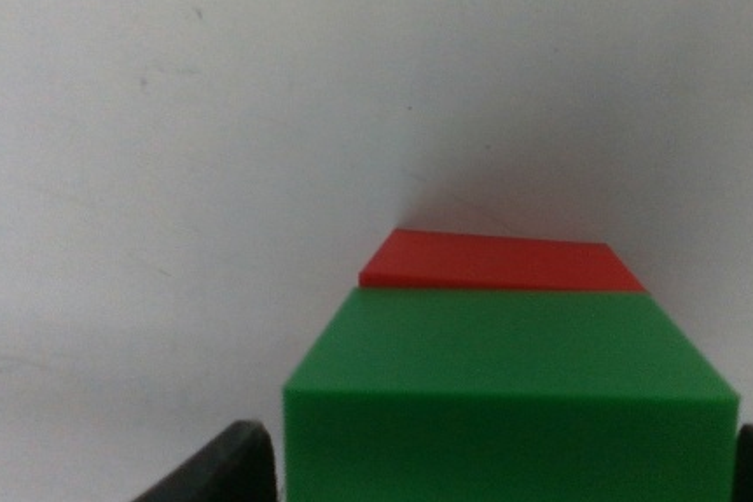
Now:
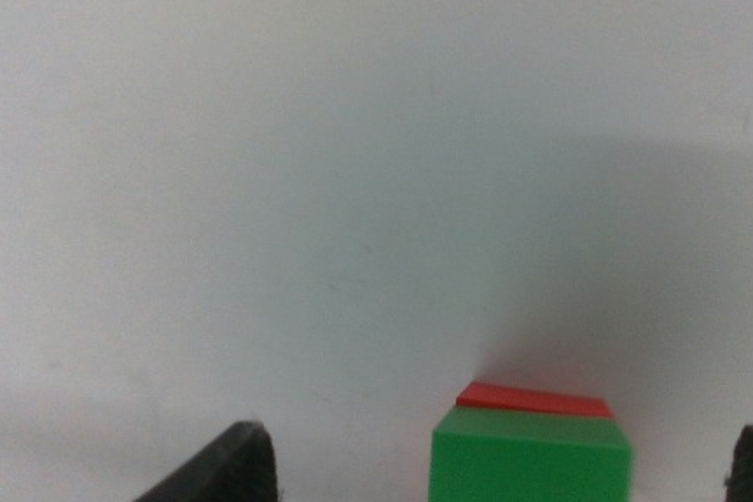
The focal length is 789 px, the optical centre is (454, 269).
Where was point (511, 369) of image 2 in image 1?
[456, 204]
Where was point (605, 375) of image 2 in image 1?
[608, 203]
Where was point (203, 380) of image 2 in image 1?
out of view
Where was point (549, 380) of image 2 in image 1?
[519, 217]
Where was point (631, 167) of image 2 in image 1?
out of view
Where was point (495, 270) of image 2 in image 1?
[420, 37]
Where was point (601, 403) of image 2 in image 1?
[604, 248]
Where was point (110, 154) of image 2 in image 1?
out of view
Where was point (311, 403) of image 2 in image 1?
[139, 276]
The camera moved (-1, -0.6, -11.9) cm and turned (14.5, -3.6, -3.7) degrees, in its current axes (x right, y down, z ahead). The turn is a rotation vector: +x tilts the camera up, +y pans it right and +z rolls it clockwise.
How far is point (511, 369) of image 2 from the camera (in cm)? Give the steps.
In image 1: (456, 204)
Lens distortion: small
Corrected for the turn = (456, 204) rotated by (-14.5, 3.6, 3.7) degrees = (504, 407)
Parallax in y = 407 - 369 = 38 px
Pixels from centre = 407 - 269 = 138 px
Depth = (focal length * move down - pixels from centre * move ahead) / parallax = (789 * (-0.6) - 138 * (-11.9)) / 38 = (-473.4 - (-1642.2)) / 38 = 1168.8 / 38 = 30.8 cm
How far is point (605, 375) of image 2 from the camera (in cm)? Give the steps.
In image 1: (608, 203)
Lens distortion: small
Corrected for the turn = (608, 203) rotated by (-14.5, 3.6, 3.7) degrees = (660, 417)
Parallax in x = 660 - 605 = 55 px
Pixels from centre = 660 - 454 = 206 px
Depth = (focal length * move right - pixels from centre * move ahead) / parallax = (789 * (-1) - 206 * (-11.9)) / 55 = (-789 - (-2451.4)) / 55 = 1662.4 / 55 = 30.2 cm
